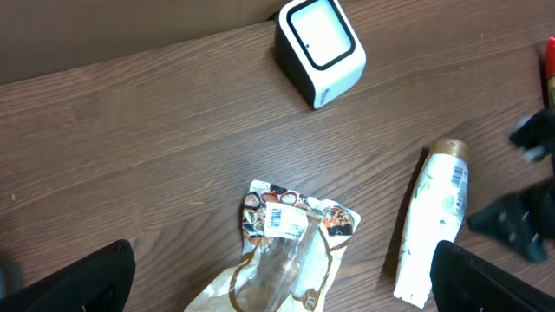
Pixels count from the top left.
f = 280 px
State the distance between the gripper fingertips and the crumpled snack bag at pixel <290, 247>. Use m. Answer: 0.232 metres
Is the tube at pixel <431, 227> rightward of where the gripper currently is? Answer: yes
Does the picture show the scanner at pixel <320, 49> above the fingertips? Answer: yes
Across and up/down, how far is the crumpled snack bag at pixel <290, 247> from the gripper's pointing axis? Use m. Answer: right: 0.014 metres and down: 0.158 metres
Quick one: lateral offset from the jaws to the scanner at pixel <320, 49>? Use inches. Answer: right: 2.0 inches
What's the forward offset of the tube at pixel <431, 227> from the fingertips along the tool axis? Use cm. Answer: 18.8 centimetres
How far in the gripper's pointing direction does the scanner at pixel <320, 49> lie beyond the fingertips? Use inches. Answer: 11.9 inches
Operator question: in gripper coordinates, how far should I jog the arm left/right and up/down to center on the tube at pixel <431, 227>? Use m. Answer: right: 0.179 metres and down: 0.146 metres
